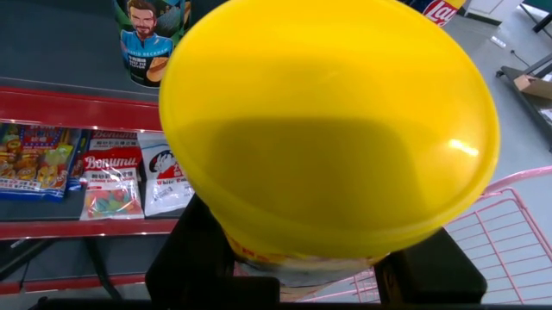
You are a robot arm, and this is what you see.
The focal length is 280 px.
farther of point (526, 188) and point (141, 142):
point (526, 188)
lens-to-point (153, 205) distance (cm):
67.0
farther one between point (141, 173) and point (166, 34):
point (141, 173)
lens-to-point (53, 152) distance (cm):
63.7
